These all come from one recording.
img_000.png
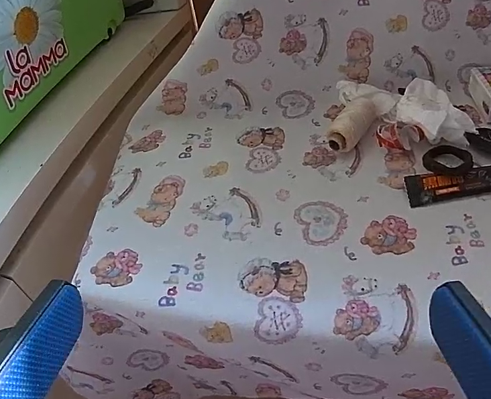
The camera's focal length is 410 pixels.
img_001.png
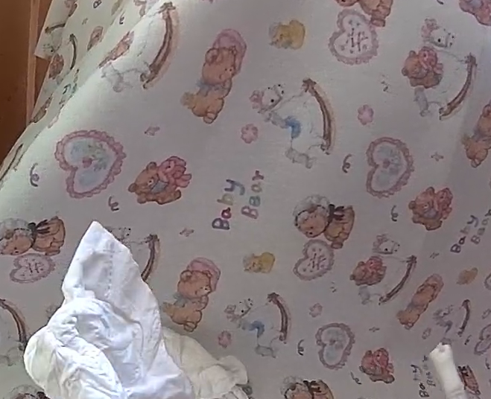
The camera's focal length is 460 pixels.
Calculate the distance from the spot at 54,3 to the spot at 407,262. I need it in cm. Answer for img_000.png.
38.2 cm.

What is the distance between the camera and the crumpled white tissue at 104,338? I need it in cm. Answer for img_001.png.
11.9 cm.

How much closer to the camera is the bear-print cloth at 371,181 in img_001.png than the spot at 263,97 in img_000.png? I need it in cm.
9.6 cm.

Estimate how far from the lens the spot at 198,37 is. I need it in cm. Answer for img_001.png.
20.1 cm.

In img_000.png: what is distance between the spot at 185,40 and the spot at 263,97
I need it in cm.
24.8 cm.

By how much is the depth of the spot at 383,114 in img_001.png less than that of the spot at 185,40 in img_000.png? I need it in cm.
29.8 cm.

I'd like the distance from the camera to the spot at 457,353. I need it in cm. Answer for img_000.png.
8.9 cm.

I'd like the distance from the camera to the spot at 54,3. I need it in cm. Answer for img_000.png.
34.2 cm.

